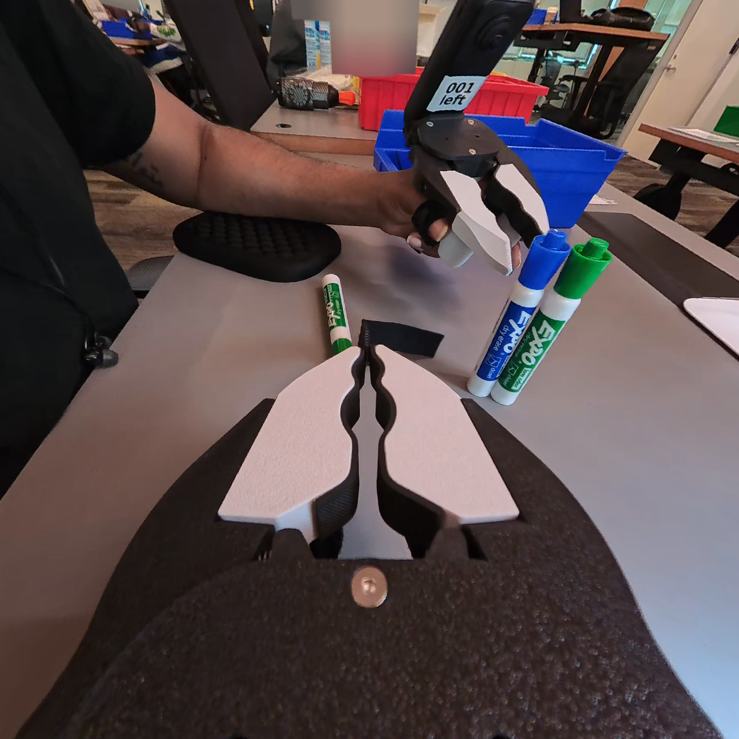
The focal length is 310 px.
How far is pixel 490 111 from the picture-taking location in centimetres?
70.5

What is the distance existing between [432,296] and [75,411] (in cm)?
30.4

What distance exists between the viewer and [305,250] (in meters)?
0.334

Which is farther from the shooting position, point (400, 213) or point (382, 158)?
point (382, 158)

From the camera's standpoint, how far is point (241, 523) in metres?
0.063

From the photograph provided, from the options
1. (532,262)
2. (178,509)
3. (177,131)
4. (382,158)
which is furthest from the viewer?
(382,158)

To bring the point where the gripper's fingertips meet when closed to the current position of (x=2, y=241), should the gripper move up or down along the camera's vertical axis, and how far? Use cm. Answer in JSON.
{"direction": "up", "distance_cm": 6.4}

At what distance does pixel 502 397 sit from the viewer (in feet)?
0.749

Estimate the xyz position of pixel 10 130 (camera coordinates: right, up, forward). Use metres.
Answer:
(-0.215, 0.143, 0.185)

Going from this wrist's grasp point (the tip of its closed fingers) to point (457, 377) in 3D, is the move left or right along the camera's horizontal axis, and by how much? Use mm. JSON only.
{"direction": "right", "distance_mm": 71}

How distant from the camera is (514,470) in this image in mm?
73

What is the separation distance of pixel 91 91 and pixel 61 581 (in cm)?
36.5

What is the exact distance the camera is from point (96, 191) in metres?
2.306

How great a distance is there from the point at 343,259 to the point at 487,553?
35.2 cm

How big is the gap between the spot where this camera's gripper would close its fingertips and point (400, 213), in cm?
21.8

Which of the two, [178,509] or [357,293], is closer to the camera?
[178,509]

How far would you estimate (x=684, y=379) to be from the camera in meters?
0.266

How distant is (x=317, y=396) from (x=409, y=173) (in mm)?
267

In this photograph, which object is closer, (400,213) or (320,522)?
(320,522)

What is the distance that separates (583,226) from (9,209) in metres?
0.641

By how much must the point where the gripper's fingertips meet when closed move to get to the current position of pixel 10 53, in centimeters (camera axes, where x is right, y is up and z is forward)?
(-23.1, 19.5, 5.5)

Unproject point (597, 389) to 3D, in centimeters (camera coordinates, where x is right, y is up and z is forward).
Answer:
(18.4, -1.6, 25.0)

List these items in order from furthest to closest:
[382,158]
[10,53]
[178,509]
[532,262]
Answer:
1. [382,158]
2. [10,53]
3. [532,262]
4. [178,509]

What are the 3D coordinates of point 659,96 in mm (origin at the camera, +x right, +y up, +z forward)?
(3699, 3478, 3954)

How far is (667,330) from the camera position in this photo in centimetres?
31.3

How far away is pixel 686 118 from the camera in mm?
3670

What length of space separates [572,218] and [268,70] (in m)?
3.091
